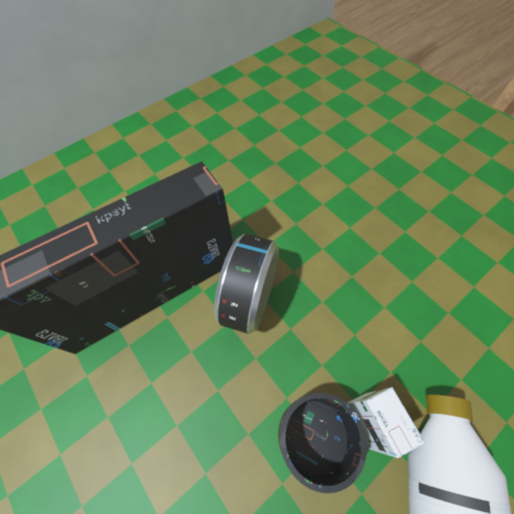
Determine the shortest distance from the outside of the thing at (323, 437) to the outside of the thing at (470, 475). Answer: 0.04 m.
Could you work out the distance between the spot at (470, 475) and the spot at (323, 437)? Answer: 0.10 m.
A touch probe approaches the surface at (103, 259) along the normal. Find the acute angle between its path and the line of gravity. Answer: 90 degrees.
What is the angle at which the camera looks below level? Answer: 62 degrees.
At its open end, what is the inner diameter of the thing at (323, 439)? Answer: 0.05 m.
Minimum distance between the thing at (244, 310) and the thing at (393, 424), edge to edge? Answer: 0.10 m.
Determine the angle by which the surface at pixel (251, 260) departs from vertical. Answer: 86 degrees.
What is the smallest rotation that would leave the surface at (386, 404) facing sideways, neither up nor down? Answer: 90 degrees.
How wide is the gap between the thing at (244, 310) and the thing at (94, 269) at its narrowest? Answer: 0.01 m.
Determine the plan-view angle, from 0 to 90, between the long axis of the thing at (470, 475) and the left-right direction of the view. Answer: 79 degrees.
